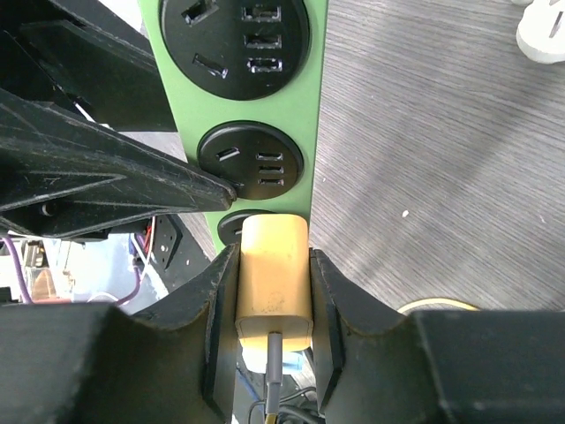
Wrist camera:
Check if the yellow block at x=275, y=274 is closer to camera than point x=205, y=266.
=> yes
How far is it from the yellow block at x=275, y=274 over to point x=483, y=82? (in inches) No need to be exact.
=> approx. 7 in
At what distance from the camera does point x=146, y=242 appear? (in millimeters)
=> approx. 527 mm
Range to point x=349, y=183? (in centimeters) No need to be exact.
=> approx. 29 cm
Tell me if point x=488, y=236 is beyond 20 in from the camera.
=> no
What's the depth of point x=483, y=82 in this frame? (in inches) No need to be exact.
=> approx. 8 in
